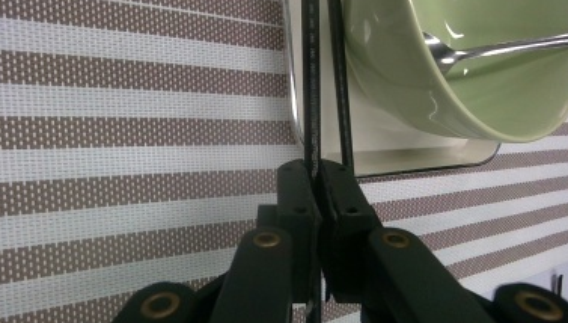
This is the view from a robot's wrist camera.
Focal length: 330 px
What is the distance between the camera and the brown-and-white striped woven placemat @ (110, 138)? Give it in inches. 4.9in
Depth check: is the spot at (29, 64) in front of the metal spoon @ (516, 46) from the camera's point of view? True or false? true
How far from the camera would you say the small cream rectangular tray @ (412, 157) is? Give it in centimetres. 18.7cm
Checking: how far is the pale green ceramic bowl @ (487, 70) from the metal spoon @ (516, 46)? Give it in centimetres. 2.2cm
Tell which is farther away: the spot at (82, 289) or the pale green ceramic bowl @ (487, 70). the pale green ceramic bowl @ (487, 70)
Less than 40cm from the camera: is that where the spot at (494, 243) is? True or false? true
